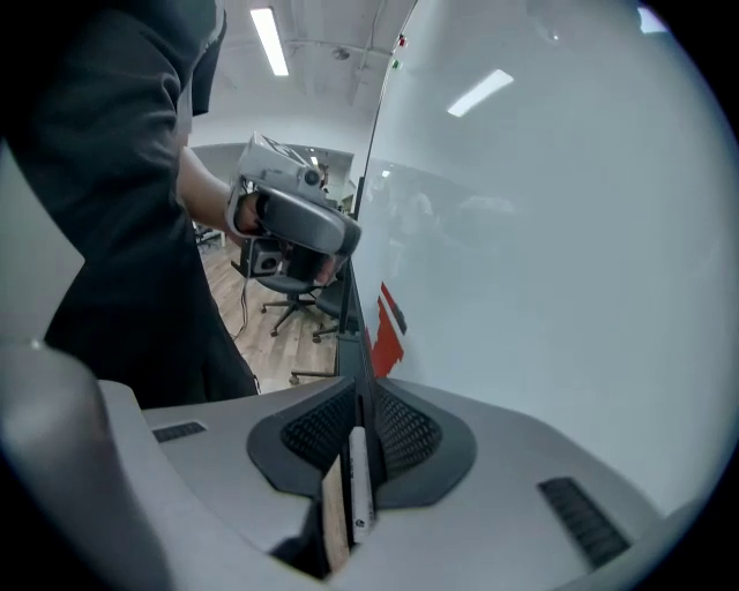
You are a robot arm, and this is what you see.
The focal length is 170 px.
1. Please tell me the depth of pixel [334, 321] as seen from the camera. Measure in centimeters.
157.7 cm
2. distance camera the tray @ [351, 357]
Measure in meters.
0.252 m
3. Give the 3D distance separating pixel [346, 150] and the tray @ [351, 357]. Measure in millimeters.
3791 mm
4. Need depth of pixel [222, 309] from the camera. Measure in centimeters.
142.9 cm
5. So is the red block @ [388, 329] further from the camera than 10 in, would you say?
No
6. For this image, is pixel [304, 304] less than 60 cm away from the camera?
No
